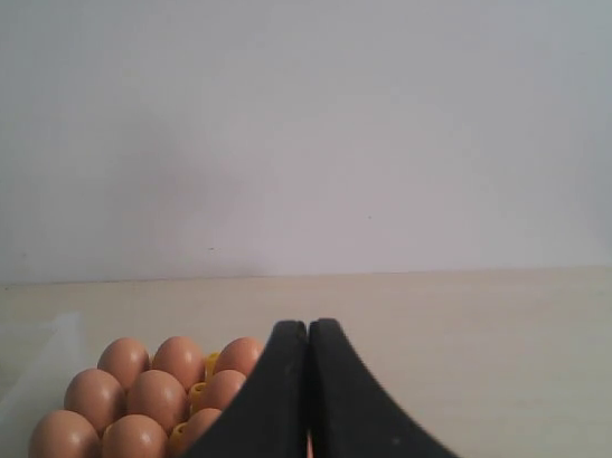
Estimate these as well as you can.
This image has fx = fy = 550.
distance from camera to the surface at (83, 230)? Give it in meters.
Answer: 0.709 meters
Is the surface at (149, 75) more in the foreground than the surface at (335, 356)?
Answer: no
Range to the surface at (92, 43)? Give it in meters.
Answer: 0.617 meters
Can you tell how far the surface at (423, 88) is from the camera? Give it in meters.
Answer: 0.639 meters
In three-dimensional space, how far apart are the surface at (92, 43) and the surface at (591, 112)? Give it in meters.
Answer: 0.580 meters
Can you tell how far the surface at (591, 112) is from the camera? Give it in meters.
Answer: 0.650 meters
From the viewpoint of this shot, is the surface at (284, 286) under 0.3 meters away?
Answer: no
